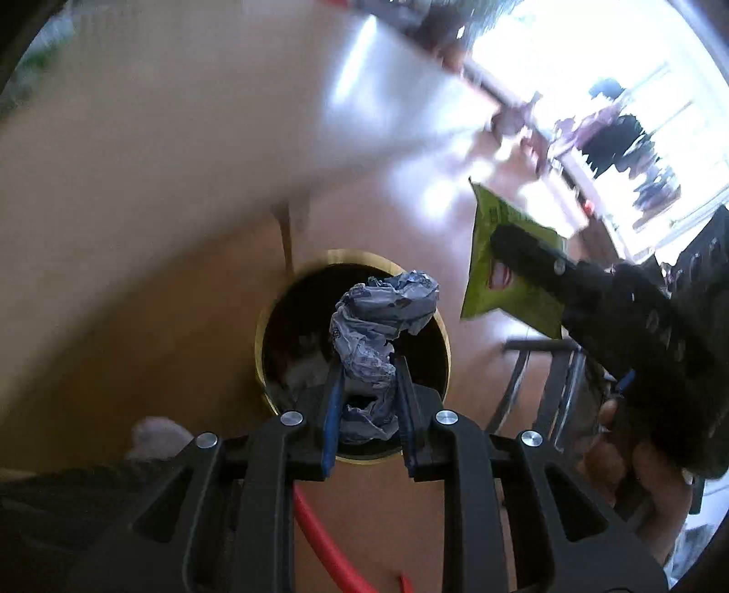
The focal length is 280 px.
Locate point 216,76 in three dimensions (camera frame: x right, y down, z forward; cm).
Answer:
(-9.2, -13.5, 11.4)

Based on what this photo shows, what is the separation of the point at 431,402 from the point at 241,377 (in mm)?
497

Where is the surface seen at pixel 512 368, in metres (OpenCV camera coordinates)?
(0.504, 0.249, 0.850)

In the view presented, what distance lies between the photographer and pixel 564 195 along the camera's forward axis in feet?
6.866

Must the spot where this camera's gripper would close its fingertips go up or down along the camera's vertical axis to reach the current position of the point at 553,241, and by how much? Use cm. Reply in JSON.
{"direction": "up", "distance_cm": 6.5}

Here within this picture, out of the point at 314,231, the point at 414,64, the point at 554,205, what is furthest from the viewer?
the point at 554,205

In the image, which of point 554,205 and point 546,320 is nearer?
point 546,320

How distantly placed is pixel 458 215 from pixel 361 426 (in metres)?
1.032

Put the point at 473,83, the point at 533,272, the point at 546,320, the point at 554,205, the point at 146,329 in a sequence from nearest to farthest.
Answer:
1. the point at 533,272
2. the point at 546,320
3. the point at 146,329
4. the point at 554,205
5. the point at 473,83

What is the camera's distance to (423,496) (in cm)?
56.6

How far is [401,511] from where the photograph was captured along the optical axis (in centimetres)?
52.9

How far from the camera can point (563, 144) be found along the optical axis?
66.99 inches

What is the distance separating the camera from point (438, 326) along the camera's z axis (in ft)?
1.214

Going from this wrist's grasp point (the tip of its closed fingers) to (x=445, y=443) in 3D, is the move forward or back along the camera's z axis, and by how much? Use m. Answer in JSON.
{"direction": "back", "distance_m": 0.063}

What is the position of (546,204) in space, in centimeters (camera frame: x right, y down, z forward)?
(130.2, -65.9, 164.6)

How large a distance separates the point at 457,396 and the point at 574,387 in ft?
1.105

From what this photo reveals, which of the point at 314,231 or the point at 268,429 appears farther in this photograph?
the point at 314,231

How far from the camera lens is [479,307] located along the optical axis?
0.149 meters

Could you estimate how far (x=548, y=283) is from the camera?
4.53 inches

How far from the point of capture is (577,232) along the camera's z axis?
1.821m

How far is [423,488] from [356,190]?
849mm

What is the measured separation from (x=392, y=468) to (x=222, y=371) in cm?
43.3

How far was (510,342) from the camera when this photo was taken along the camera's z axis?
851 millimetres

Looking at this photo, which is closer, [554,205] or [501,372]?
[501,372]

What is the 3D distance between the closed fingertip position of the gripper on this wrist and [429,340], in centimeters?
27.3

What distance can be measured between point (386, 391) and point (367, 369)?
1.3cm

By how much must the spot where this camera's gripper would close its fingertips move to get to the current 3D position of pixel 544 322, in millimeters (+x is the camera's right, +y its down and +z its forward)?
(110, -19, 17)
